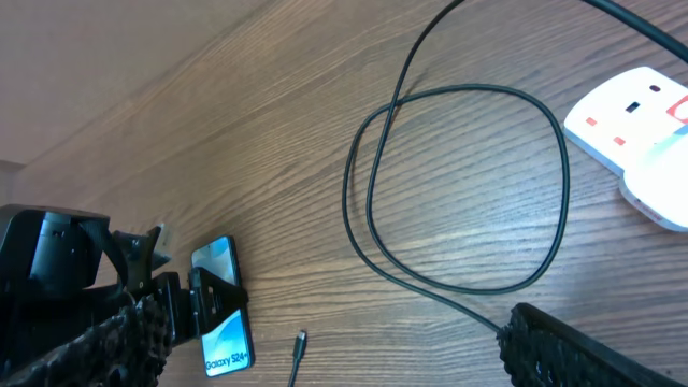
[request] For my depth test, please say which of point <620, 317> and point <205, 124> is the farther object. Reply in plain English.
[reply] Between point <205, 124> and point <620, 317>, the one that lies farther from the camera is point <205, 124>.
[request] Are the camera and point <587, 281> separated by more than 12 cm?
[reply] yes
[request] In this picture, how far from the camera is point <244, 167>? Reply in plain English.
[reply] Seen from the camera, point <244, 167> lies at a depth of 45.6 cm.
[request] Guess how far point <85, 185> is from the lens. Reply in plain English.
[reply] Relative to the camera, point <85, 185> sits at a depth of 66.7 cm.
